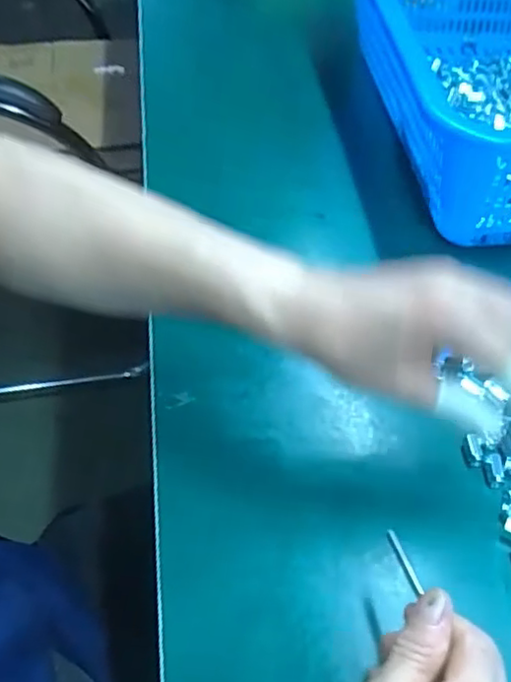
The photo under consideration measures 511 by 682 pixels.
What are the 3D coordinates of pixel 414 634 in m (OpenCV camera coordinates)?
(0.072, 0.135, 0.263)

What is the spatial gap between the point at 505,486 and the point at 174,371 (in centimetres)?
24.2

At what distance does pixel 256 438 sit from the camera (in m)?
0.432

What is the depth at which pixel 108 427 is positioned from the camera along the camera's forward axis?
4.778 feet

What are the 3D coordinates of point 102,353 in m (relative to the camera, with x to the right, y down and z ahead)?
(-0.302, 0.047, 1.443)

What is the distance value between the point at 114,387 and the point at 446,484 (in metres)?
1.127

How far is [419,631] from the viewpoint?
0.263 m

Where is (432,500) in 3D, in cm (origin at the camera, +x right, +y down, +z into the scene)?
(12.0, 10.9, 39.7)

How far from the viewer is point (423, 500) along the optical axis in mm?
398

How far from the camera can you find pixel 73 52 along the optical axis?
4.739ft

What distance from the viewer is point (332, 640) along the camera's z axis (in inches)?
13.32

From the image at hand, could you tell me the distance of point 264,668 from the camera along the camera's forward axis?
327mm

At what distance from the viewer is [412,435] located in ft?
1.391

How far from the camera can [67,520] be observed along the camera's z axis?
1.961 ft

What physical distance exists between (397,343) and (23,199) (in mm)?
210

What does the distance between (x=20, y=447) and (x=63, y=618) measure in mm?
1071
